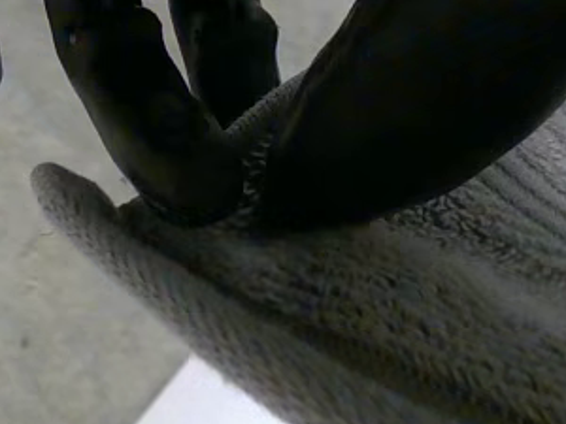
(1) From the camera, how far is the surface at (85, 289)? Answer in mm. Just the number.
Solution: 520
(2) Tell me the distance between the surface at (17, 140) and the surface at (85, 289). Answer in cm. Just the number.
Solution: 11.6
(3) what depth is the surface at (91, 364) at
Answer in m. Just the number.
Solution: 0.514
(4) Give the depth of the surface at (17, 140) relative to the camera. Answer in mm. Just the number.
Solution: 513
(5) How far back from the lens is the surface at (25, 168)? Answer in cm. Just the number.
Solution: 51.3
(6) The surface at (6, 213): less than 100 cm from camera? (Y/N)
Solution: Y
